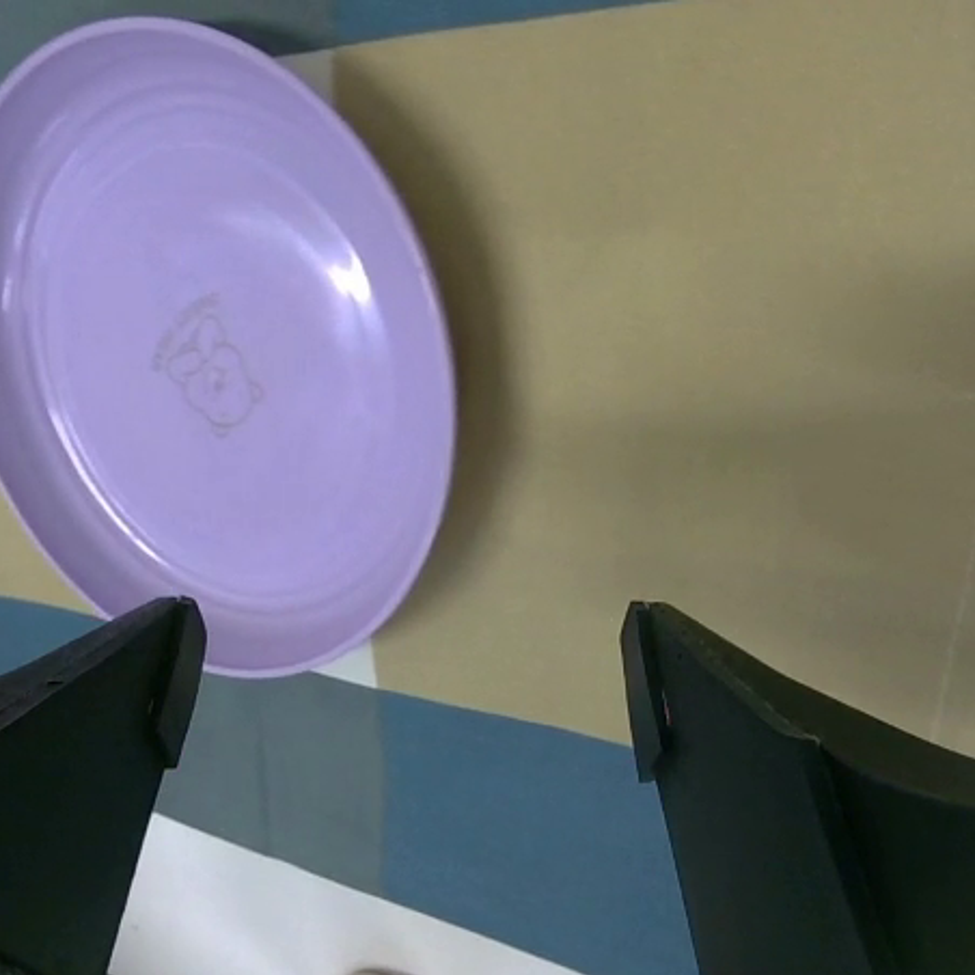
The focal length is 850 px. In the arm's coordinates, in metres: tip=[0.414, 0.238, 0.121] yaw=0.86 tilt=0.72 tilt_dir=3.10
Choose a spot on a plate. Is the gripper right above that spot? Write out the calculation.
Plate: pixel (199, 328)
Spot straight below the gripper: (594, 479)
Error right in the picture ≈ -0.134 m
Error up in the picture ≈ 0.033 m
Picture right, in the arm's axes = (cos(yaw), sin(yaw)) = (cos(0.86), sin(0.86)) = (0.652, 0.758)
Picture up, in the arm's axes = (-sin(yaw), cos(yaw)) = (-0.758, 0.652)
Move = error right × picture right + error up × picture up = -0.134 × (0.652, 0.758) + 0.033 × (-0.758, 0.652) = (-0.112, -0.080) m
Goal = tip + move = (0.414, 0.238) + (-0.112, -0.080) = (0.302, 0.158) m
Distance to move = √((-0.112)² + (-0.080)²) = 0.138 m
Lined up (within 0.02 m)? 0.138 ≥ 0.02, so no
